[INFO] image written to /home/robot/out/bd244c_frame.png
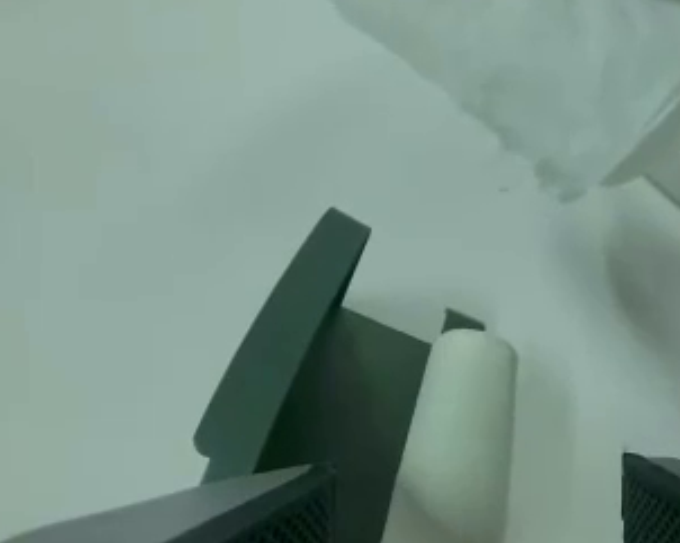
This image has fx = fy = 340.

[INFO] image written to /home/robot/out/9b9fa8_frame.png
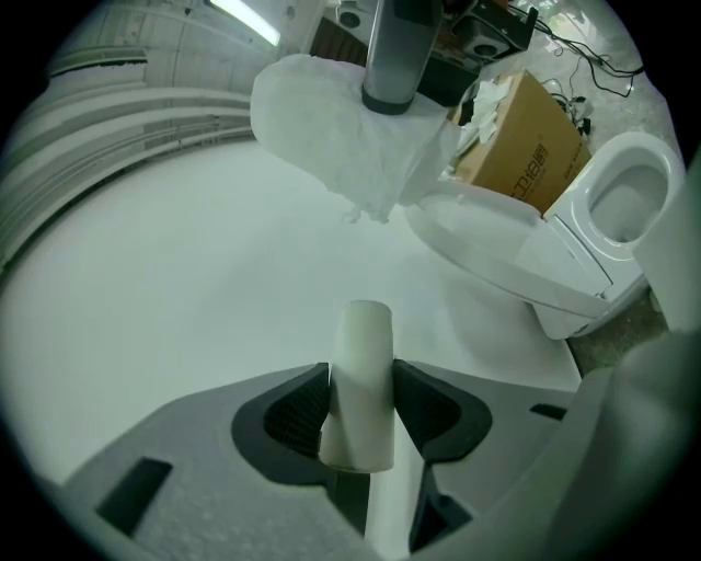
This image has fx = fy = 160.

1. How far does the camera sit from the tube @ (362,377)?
Approximately 10.2 centimetres.
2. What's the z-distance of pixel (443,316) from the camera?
Approximately 27.2 centimetres.
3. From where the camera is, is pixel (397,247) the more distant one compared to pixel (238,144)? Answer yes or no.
No.
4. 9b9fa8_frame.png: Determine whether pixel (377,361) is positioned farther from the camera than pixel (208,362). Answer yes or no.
No.
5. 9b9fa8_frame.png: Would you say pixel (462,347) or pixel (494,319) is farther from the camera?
Pixel (494,319).
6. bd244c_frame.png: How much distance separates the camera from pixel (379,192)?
Approximately 29.4 centimetres.
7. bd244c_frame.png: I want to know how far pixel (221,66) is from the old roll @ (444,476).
Approximately 41.8 centimetres.
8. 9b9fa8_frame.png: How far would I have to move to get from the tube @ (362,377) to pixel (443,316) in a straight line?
Approximately 22.9 centimetres.
